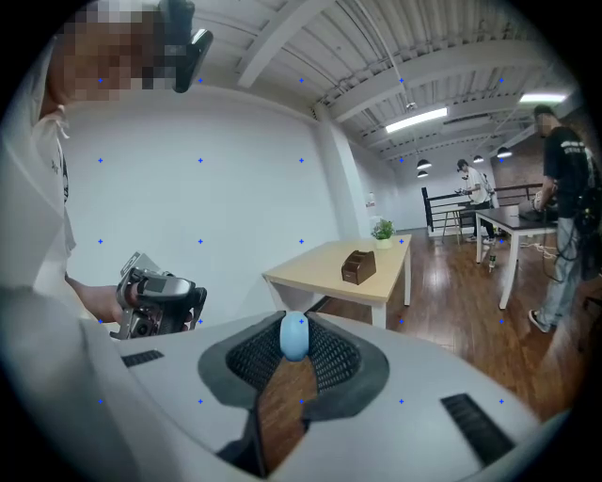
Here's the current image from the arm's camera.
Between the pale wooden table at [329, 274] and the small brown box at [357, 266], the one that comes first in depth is the small brown box.
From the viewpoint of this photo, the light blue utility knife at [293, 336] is 9 centimeters away.
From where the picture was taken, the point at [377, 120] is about 210 centimeters away.
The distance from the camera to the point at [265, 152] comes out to 119 centimeters.
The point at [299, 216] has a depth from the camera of 144 centimeters.
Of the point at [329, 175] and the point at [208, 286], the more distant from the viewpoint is the point at [329, 175].
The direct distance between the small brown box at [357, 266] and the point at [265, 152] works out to 127 centimeters.
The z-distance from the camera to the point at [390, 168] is 381 centimeters.
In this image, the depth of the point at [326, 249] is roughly 142 centimeters.
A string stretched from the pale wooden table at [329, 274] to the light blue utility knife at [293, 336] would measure 77 centimeters.
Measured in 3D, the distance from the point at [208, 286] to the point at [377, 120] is 377 centimeters.
